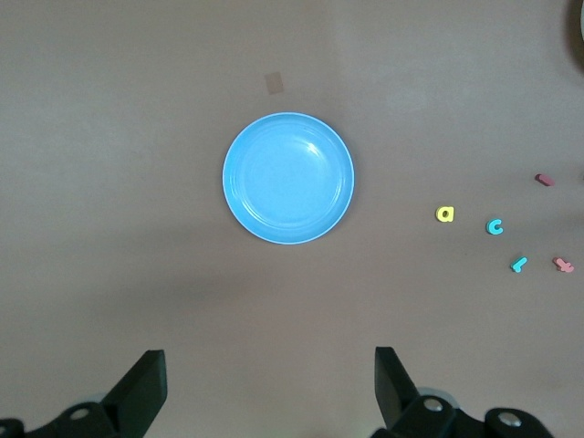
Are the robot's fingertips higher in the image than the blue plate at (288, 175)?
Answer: No
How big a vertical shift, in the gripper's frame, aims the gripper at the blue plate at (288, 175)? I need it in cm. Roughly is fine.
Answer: 10 centimeters up
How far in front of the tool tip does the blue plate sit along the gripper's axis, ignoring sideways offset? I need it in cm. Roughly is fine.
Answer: About 40 centimeters
